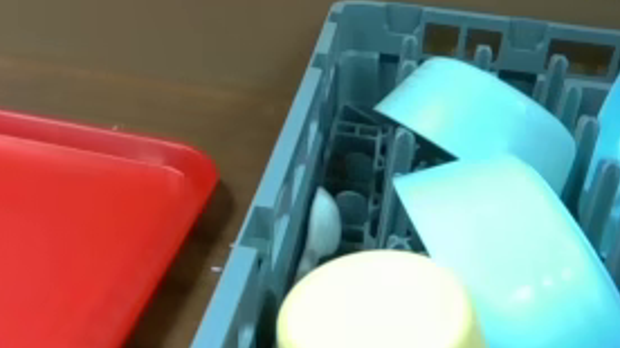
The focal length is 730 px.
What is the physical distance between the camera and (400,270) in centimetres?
22.7

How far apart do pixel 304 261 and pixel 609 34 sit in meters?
0.33

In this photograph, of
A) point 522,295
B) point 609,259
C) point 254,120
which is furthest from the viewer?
point 254,120

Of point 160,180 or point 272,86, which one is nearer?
point 160,180

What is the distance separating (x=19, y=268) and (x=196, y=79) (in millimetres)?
290

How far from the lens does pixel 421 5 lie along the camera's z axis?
1.915 feet

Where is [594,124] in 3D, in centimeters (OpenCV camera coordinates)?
(16.0, -2.9, 42.0)

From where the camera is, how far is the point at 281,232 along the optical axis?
1.072 feet

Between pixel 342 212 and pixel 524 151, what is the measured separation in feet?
0.38

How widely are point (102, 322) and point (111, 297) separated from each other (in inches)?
0.78

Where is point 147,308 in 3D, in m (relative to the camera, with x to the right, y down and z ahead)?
(-0.086, 0.070, 0.385)

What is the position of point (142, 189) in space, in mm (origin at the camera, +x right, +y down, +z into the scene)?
(-111, 10, 481)

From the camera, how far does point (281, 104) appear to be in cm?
62.4

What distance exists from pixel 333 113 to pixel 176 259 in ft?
0.60

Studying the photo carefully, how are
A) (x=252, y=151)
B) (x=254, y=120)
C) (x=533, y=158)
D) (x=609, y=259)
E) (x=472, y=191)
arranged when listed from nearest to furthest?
(x=472, y=191)
(x=609, y=259)
(x=533, y=158)
(x=252, y=151)
(x=254, y=120)

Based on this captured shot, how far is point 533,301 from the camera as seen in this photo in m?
0.24

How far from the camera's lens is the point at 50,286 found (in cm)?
38.9

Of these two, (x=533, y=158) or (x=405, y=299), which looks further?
(x=533, y=158)

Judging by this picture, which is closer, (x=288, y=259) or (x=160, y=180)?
(x=288, y=259)

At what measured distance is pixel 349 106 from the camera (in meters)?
0.59

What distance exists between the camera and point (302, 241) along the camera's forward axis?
0.39 meters

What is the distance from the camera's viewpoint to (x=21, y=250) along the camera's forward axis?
1.355ft

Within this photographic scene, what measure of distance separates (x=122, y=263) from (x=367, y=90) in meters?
0.26
